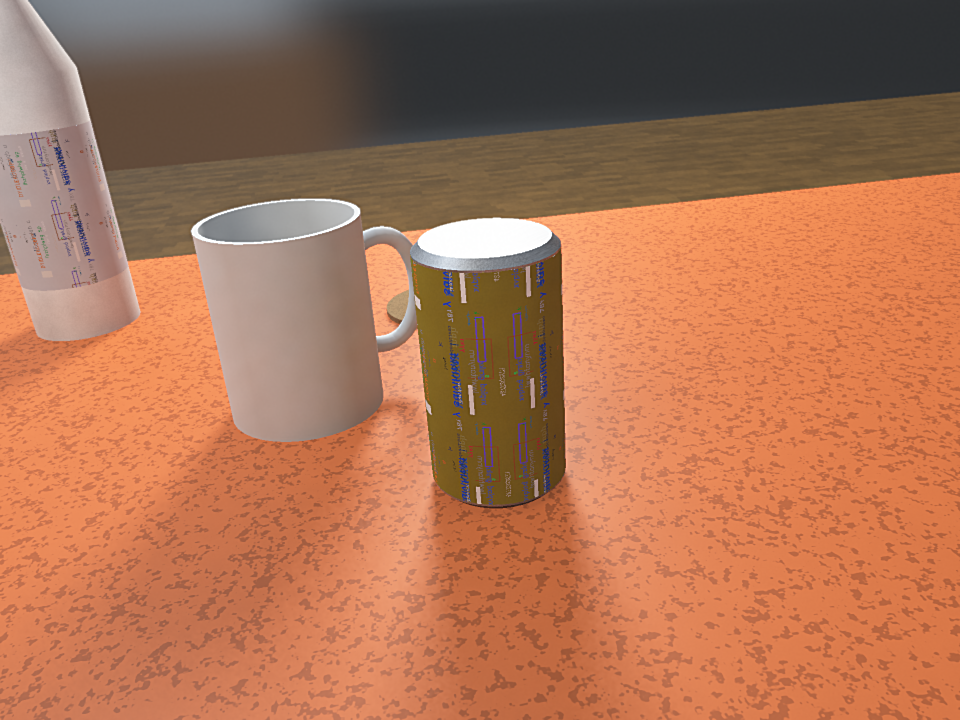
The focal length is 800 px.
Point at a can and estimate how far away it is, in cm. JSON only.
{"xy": [492, 358], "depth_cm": 33.5}
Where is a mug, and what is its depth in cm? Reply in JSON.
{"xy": [297, 315], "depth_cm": 41.0}
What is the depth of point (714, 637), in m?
0.29
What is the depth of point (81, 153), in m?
0.56
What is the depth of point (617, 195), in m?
3.47
